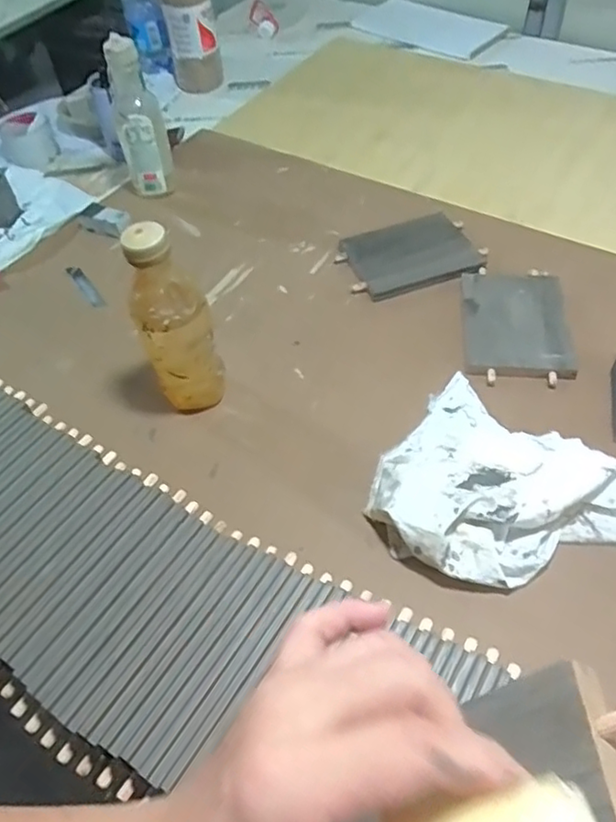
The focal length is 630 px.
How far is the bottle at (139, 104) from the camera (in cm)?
85.9
